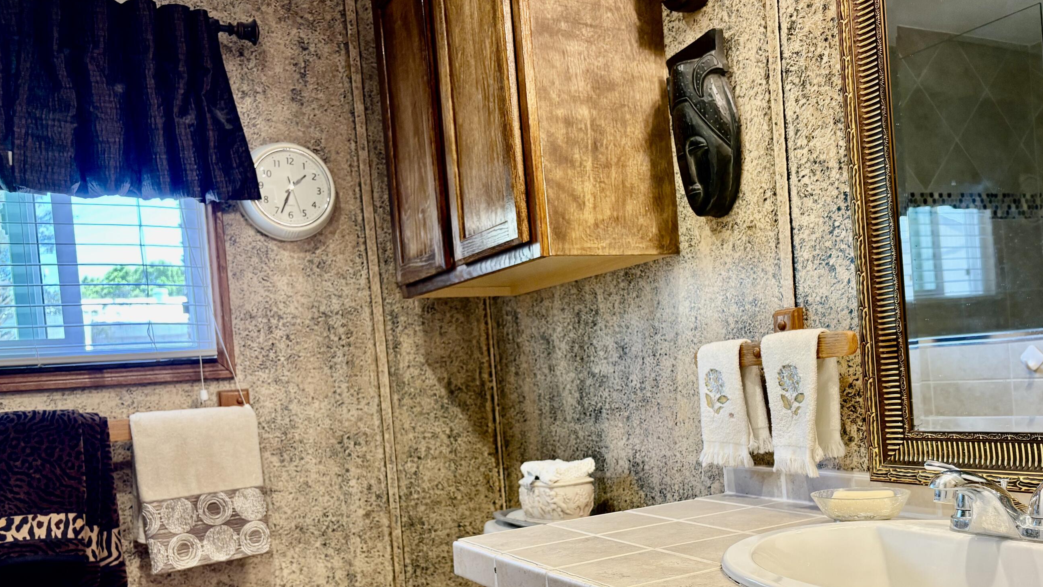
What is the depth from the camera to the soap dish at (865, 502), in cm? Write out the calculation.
Edges: (811, 497), (909, 495)
Real size across the line of sight: about 14.8 cm
Size in pixels = sqrt((909 - 811)^2 + (497 - 495)^2) = 98 px
Focal length: about 900 px
Depth = focal length * real size / size in pixels = 900 * 14.8 / 98 = 135.9 cm
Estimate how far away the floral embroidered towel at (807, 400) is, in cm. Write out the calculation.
Edges: (796, 330), (813, 477)
Real size across the line of sight: about 23.8 cm
Size in pixels = sqrt((813 - 796)^2 + (477 - 330)^2) = 148 px
Depth = focal length * real size / size in pixels = 900 * 23.8 / 148 = 144.7 cm
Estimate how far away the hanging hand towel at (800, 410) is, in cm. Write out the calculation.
Edges: (797, 329), (814, 477)
Real size across the line of sight: about 23.9 cm
Size in pixels = sqrt((814 - 797)^2 + (477 - 329)^2) = 149 px
Depth = focal length * real size / size in pixels = 900 * 23.9 / 149 = 144.4 cm
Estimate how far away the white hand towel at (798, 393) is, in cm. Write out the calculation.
Edges: (796, 329), (813, 476)
Real size across the line of sight: about 23.8 cm
Size in pixels = sqrt((813 - 796)^2 + (476 - 329)^2) = 148 px
Depth = focal length * real size / size in pixels = 900 * 23.8 / 148 = 144.7 cm
